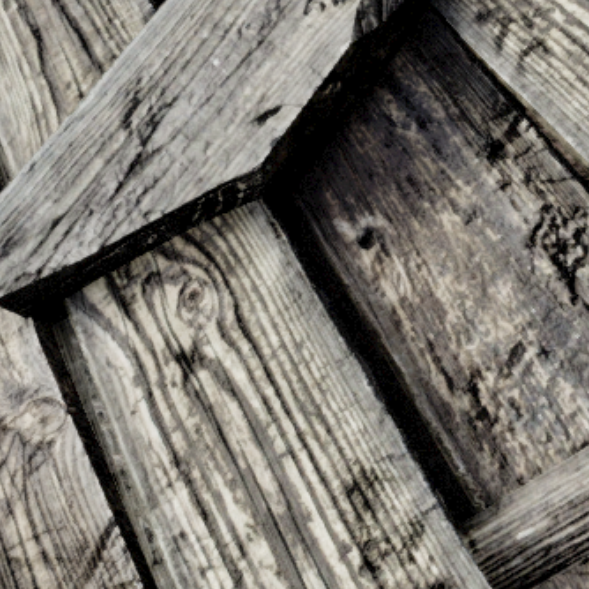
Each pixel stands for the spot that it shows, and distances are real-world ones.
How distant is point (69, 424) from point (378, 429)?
0.60 metres

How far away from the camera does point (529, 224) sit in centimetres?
102

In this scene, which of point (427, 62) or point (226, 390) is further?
point (427, 62)

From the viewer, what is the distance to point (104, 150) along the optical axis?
46.1 inches

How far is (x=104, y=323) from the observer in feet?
3.78

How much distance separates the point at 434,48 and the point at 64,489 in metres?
1.15

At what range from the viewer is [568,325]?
3.21 ft

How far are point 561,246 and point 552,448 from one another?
1.13 feet

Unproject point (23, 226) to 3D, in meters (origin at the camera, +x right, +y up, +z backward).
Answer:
(-0.57, 0.15, -1.17)

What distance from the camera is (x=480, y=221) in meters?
1.05

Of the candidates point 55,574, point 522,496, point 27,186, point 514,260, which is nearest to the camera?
point 522,496

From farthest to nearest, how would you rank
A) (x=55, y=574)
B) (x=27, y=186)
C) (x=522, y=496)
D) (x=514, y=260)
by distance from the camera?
(x=27, y=186) > (x=55, y=574) > (x=514, y=260) > (x=522, y=496)

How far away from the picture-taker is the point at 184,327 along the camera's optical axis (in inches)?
43.2

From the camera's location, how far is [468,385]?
1.00 meters

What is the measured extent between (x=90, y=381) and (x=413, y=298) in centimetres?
68

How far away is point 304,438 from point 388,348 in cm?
22

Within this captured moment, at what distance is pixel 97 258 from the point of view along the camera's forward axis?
113 cm

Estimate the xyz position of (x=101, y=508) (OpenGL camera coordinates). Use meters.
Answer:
(-0.36, -0.39, -1.09)

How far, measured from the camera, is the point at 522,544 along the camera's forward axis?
0.92m

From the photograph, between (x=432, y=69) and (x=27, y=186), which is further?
(x=27, y=186)

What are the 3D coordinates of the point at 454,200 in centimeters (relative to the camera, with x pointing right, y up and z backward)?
(30, 18, -106)

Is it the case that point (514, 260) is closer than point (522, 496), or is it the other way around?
point (522, 496)

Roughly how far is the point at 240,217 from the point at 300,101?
0.83ft
